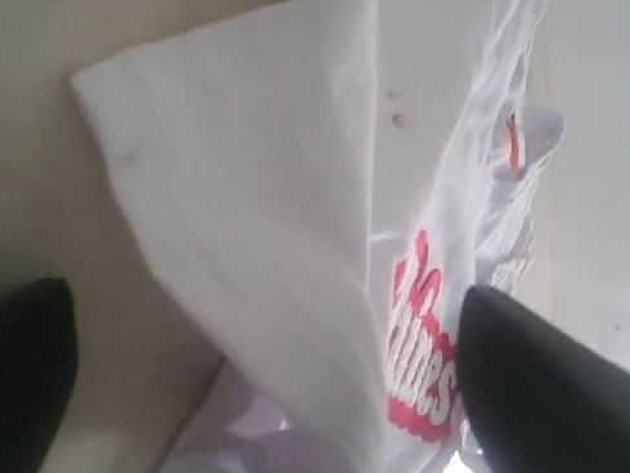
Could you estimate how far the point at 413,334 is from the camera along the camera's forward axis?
356mm

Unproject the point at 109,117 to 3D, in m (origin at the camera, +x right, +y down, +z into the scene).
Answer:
(-0.040, -0.023, 0.122)

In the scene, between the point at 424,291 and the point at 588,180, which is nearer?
the point at 424,291

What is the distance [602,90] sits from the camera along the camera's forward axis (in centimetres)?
51.2

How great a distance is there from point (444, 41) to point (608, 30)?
0.249 metres

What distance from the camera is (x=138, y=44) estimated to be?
0.123 m

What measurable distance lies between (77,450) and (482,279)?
372 millimetres

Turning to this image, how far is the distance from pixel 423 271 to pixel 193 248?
0.210 meters

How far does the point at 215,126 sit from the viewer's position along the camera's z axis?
0.480ft

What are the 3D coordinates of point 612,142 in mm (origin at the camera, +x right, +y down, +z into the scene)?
(271, -87, 591)

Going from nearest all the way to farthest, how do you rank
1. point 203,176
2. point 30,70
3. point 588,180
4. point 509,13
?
point 30,70, point 203,176, point 509,13, point 588,180

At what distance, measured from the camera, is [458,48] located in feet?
0.837

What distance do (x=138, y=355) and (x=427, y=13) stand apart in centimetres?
16.2

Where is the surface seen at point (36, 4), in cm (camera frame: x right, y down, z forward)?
(-4.6, -3.9, 10.2)

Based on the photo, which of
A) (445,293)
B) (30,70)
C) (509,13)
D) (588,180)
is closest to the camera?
(30,70)

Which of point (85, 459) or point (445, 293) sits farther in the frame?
point (445, 293)

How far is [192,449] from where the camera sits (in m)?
0.174

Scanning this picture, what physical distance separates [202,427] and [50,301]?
3.25 inches

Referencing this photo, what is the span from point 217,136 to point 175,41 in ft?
0.082

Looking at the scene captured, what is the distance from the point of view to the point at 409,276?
1.047 feet

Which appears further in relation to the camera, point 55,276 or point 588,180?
point 588,180

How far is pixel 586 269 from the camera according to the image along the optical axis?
0.998 meters

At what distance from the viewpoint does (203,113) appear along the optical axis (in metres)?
0.144
